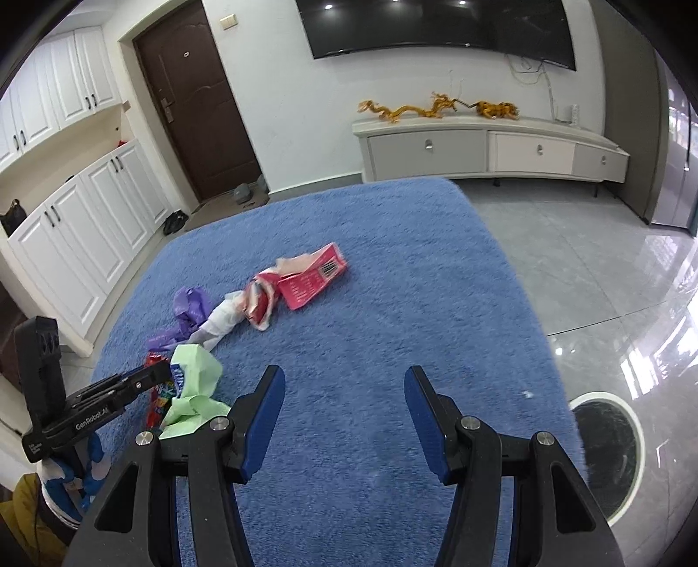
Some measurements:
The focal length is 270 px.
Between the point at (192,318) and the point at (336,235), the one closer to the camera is the point at (192,318).
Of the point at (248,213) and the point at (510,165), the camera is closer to the point at (248,213).
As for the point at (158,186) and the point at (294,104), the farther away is the point at (158,186).
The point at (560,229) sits 92 centimeters from the camera.
